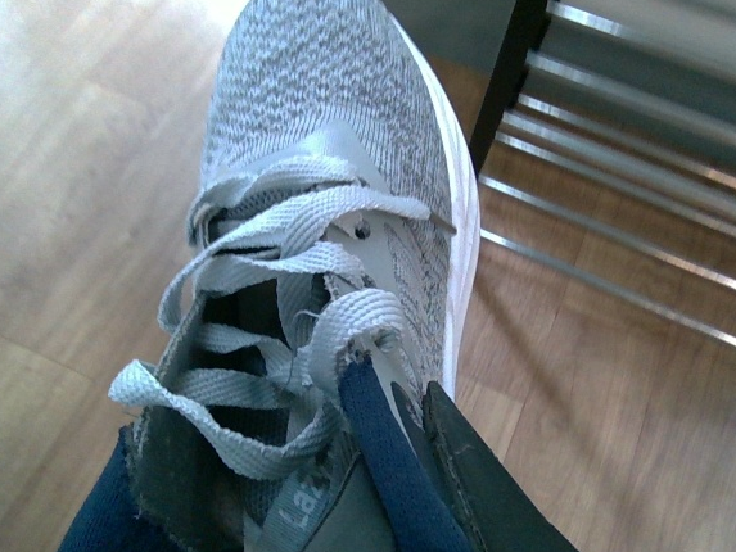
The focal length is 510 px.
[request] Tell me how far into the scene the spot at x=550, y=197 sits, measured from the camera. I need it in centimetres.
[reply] 55.0 cm
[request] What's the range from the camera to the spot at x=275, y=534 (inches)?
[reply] 3.5 in
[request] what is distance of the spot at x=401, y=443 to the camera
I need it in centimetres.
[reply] 7.3 cm
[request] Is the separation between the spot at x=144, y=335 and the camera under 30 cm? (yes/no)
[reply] no
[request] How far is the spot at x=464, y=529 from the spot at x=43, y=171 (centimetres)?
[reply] 64.6 cm
